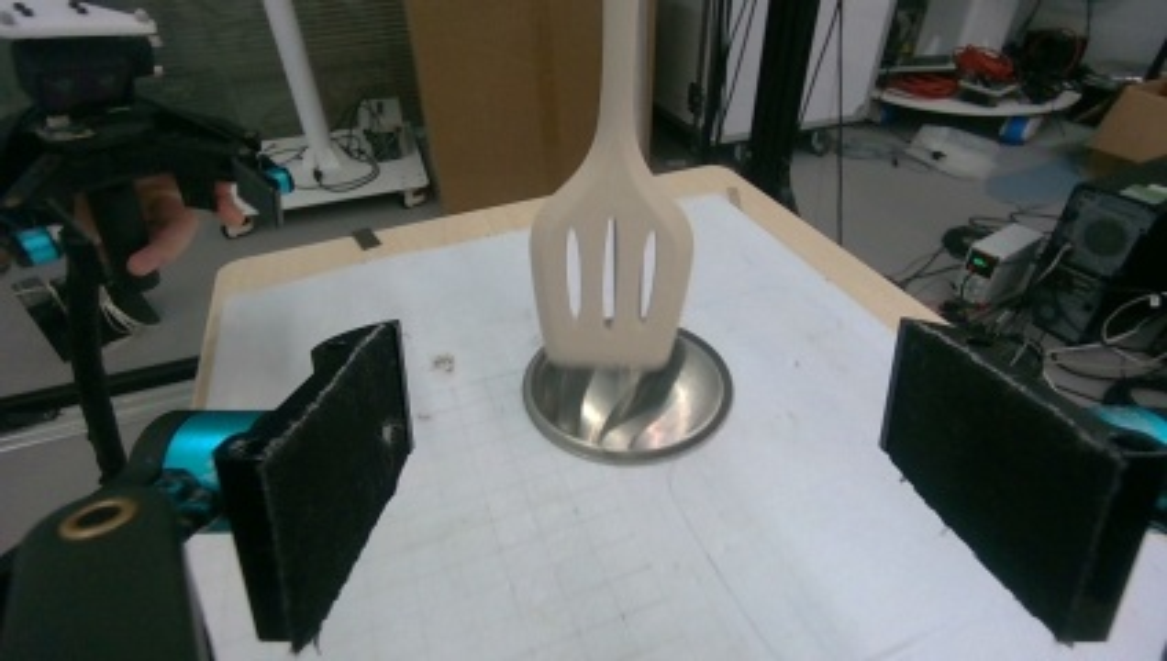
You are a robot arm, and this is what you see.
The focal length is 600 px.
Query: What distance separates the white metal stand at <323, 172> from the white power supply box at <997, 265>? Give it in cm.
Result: Approximately 210.5 cm.
